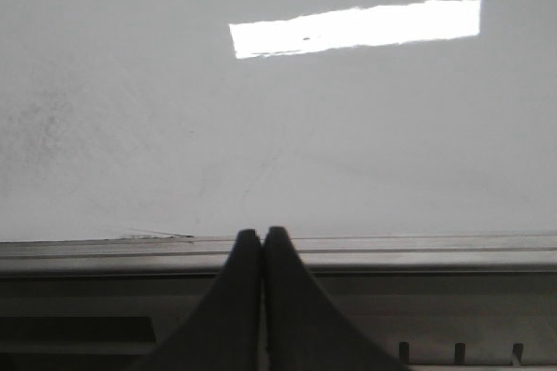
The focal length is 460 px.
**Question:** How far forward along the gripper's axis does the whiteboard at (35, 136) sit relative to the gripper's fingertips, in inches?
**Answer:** 8.2

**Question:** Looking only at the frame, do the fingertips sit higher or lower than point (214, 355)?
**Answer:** higher

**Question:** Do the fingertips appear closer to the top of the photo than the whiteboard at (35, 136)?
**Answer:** no

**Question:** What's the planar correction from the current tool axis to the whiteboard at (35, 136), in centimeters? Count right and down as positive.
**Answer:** (-15.8, 4.4)

